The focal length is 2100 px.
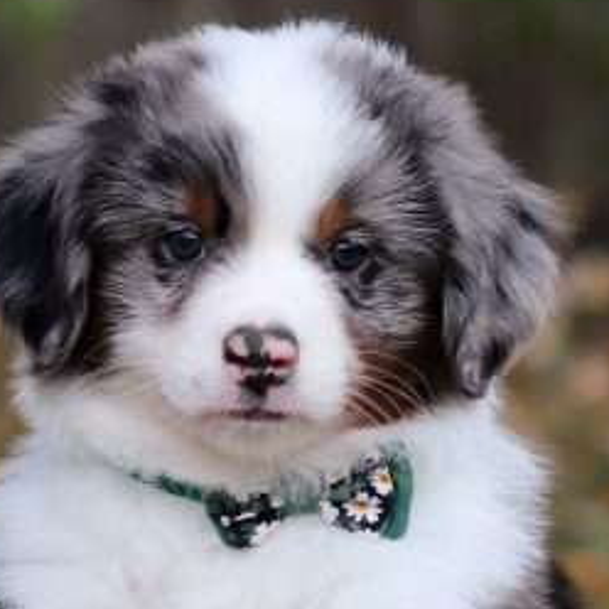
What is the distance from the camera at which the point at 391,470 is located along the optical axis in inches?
113

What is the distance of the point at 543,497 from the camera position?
10.1 feet

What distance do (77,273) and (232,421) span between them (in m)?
0.33

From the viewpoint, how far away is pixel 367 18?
14.5m

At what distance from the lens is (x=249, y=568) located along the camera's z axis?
2.77 m

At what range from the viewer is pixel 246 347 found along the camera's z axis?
105 inches

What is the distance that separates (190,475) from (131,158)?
0.44 metres

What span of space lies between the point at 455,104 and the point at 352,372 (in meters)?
0.50

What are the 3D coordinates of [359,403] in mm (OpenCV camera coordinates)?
(74, 133, 2820)

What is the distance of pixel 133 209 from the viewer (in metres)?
2.86

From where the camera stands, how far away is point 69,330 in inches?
113

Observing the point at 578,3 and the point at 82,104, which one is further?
the point at 578,3

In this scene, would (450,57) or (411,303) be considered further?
(450,57)

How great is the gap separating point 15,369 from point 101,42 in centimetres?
1120

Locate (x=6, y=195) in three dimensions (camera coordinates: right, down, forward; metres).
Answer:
(-0.42, -0.16, 3.01)

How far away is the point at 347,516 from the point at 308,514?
5cm

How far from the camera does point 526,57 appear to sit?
1370 centimetres

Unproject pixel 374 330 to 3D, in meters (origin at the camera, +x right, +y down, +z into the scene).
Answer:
(0.09, 0.03, 2.82)

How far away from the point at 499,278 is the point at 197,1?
1179cm

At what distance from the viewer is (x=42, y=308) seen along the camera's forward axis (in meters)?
2.92
